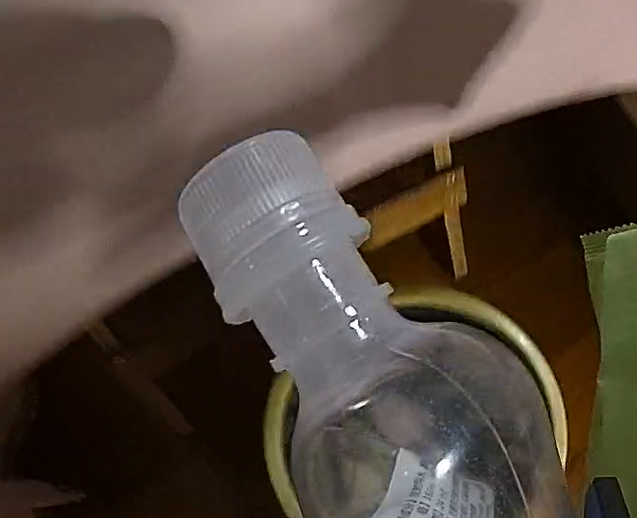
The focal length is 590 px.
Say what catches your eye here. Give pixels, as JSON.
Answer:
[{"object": "clear plastic bottle", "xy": [401, 464]}]

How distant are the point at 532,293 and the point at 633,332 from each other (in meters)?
0.595

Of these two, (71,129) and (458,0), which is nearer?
(71,129)

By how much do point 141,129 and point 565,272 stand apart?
67.9 cm

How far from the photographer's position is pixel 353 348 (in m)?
0.083

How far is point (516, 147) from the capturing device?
2.546 feet

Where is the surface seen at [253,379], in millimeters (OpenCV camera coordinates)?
(-81, 138, 690)

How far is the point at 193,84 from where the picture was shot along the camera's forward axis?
12.8 cm

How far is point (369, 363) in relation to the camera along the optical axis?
0.081 meters

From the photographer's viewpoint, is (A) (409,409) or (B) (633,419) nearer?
(A) (409,409)

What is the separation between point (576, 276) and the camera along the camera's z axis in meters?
0.703

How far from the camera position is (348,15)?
0.131 metres

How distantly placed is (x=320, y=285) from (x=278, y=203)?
0.048ft

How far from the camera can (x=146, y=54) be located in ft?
0.372

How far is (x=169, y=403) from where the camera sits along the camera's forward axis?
68.5 cm

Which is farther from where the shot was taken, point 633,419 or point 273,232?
point 633,419

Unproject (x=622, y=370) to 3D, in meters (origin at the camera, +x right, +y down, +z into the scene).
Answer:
(0.077, 0.028, 0.134)

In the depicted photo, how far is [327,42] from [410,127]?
2.50 inches
